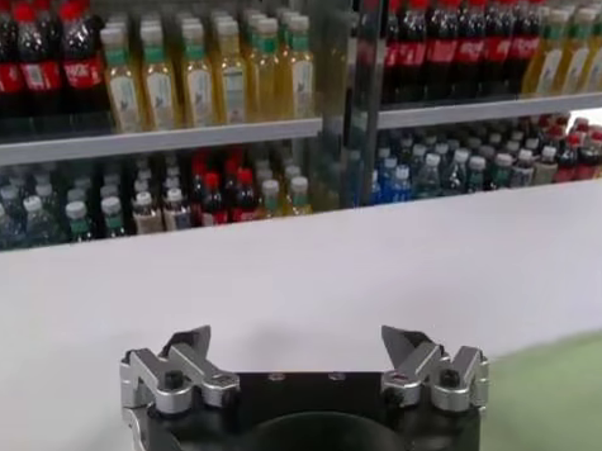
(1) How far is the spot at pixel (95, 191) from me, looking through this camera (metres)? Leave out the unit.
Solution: 0.979
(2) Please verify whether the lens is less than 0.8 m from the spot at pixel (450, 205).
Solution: yes
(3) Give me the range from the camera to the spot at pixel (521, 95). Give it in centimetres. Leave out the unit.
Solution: 107.1
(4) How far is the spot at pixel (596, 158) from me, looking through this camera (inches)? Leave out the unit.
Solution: 47.0
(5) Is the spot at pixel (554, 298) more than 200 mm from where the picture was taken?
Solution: yes
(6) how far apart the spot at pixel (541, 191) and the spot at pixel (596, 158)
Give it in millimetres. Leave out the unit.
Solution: 920
